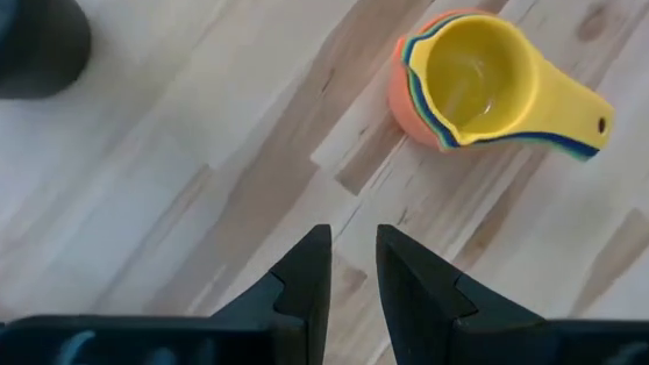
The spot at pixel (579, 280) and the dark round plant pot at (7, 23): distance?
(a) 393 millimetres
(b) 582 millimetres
(a)

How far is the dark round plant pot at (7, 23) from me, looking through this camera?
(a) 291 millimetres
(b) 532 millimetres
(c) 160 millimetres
(c)

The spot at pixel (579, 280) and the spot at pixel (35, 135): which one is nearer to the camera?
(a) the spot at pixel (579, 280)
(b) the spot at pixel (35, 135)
(b)

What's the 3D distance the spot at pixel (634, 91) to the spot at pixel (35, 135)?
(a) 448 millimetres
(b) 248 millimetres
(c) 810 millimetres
(a)

